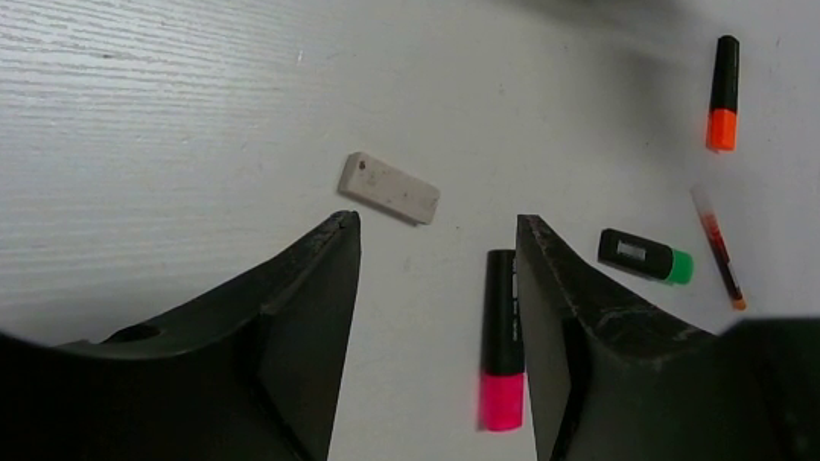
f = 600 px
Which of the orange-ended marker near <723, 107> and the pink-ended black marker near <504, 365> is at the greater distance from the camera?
orange-ended marker
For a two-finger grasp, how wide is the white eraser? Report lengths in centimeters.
2.0
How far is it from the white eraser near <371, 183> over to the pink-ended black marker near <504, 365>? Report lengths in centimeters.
13.7
